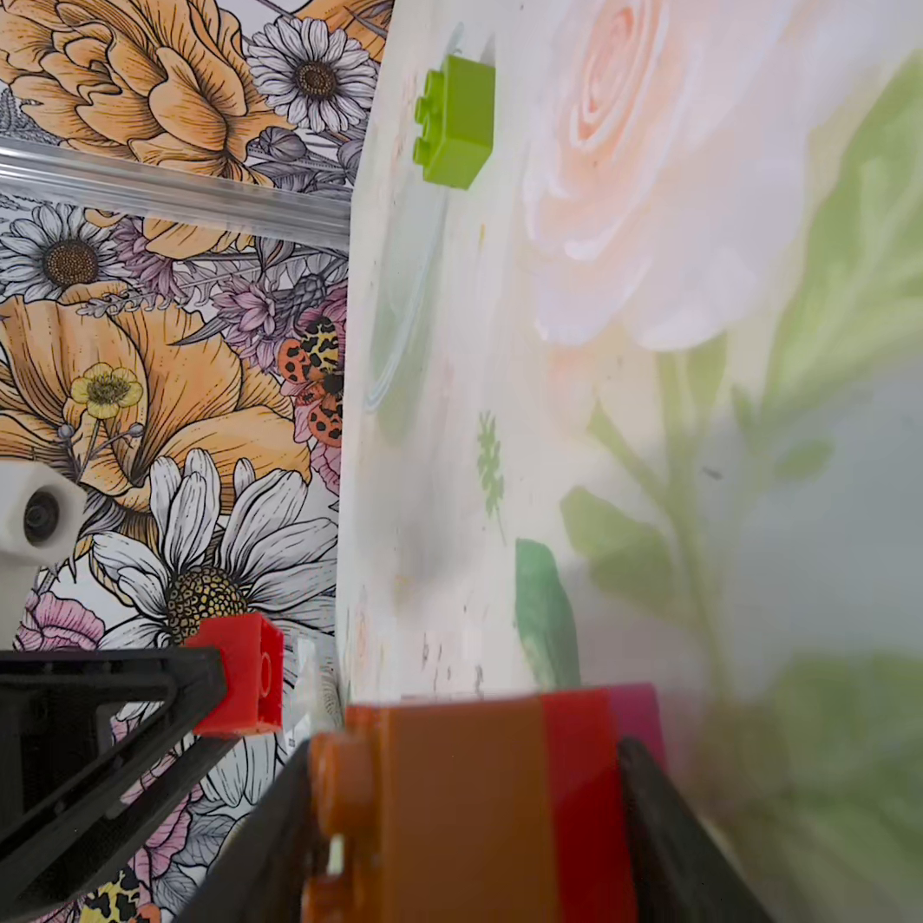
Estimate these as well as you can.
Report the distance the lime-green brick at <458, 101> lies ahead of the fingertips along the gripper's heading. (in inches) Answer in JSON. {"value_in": 7.1}
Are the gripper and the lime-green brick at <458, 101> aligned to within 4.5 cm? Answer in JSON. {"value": false}
